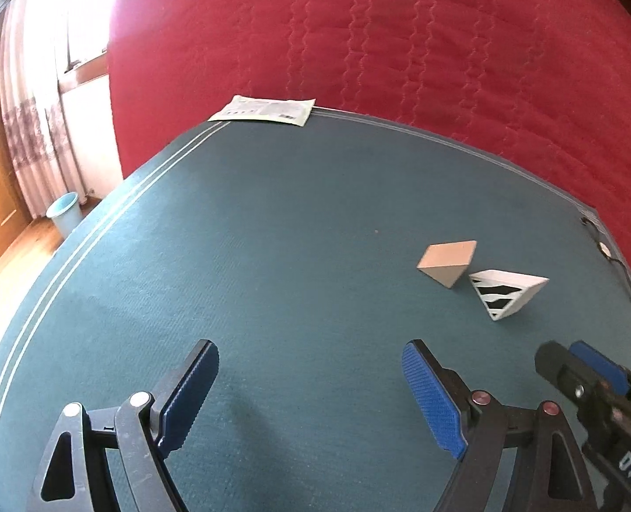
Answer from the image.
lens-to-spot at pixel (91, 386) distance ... 101 millimetres.
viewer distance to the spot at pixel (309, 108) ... 383 millimetres.
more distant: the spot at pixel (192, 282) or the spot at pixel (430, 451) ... The spot at pixel (192, 282).
